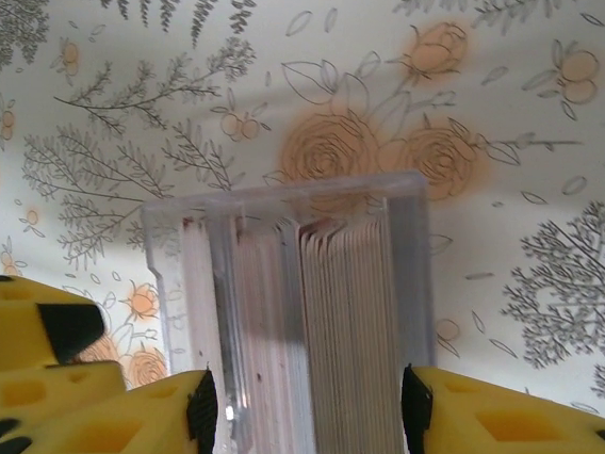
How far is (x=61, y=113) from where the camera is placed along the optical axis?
0.22m

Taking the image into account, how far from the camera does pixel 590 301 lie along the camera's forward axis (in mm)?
135

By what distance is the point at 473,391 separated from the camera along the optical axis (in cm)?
7.6

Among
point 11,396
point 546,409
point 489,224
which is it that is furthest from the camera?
point 489,224

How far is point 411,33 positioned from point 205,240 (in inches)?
4.08

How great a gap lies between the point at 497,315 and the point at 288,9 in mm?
143

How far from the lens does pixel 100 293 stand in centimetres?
22.2

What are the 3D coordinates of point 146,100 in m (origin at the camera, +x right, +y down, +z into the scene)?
(-0.075, -0.060, 0.199)

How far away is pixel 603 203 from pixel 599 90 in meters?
0.04

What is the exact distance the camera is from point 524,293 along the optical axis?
14.3 cm

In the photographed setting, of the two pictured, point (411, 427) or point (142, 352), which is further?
point (142, 352)

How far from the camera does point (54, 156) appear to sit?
22.6 centimetres

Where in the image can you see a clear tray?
(291,197)

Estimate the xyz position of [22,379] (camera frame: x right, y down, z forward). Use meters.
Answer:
(-0.076, 0.041, 0.112)

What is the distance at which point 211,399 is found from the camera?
9.0 centimetres

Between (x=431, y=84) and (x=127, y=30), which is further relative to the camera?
(x=127, y=30)

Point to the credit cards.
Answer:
[349, 336]

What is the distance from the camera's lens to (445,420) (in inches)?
2.70
